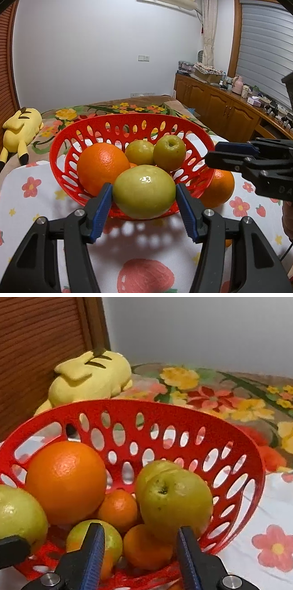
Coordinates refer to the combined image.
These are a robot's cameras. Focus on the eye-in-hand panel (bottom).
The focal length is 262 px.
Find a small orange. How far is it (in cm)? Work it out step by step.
Location: (147, 547)
Endpoints: (123, 539), (171, 560)
Size in pixels = √((171 - 123)² + (560 - 539)²) = 52 px
Real size ≈ 4.5 cm
Depth = focal length × real size / size in pixels = 262 × 4.5 / 52 = 22.7 cm
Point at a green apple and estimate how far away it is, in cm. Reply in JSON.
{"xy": [174, 504], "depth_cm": 17.9}
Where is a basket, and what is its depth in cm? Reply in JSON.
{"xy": [130, 405], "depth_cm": 30.9}
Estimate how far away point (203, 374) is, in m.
1.222
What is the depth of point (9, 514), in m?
0.139
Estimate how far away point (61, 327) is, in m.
0.989
